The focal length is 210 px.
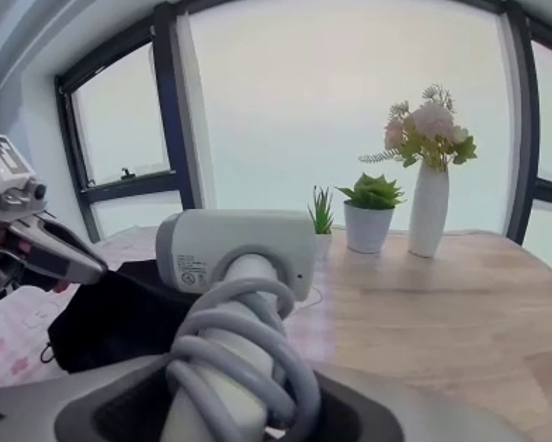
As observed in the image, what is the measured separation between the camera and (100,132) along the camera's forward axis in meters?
1.04

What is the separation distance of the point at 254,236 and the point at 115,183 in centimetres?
138.1

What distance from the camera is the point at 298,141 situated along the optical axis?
968 millimetres

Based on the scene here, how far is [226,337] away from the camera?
0.08 m

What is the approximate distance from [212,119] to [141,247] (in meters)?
0.74

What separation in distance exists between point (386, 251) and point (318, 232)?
16.4 cm

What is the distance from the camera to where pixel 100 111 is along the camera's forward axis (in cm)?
99.0

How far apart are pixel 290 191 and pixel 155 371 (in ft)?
3.30

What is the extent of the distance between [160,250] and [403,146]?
0.45 metres

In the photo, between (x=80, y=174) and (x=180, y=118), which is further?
(x=80, y=174)

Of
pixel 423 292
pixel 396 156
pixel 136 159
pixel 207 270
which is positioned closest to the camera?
pixel 207 270

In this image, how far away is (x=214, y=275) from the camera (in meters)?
0.13

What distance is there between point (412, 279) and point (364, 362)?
0.21m

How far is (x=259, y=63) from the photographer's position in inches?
34.54

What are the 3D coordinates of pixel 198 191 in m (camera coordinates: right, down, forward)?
(-0.388, -0.159, 1.041)

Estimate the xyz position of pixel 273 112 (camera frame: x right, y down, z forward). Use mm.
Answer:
(0, -490, 942)

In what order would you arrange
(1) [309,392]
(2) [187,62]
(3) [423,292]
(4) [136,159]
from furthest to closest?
(4) [136,159], (2) [187,62], (3) [423,292], (1) [309,392]

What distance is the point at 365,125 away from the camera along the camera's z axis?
35.61 inches

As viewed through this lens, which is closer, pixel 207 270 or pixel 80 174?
pixel 207 270

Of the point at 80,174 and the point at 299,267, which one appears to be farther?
the point at 80,174

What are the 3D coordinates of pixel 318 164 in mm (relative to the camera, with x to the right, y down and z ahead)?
(194, -256, 988)

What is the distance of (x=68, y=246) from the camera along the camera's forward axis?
0.14 meters

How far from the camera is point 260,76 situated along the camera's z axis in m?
0.90
